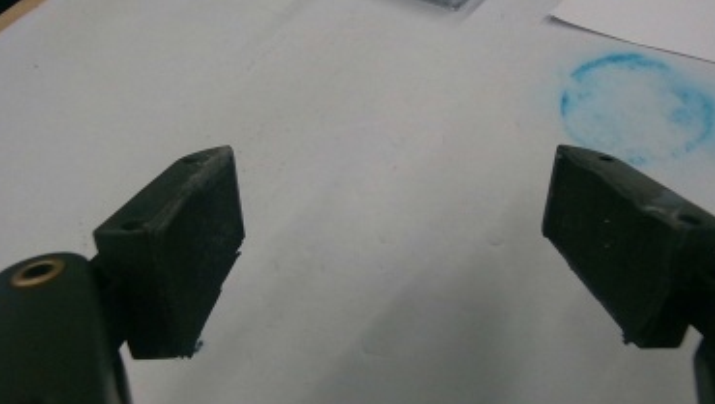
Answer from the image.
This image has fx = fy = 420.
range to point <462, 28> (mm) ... 183
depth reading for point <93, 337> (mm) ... 56
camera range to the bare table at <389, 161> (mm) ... 158
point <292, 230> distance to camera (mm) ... 154
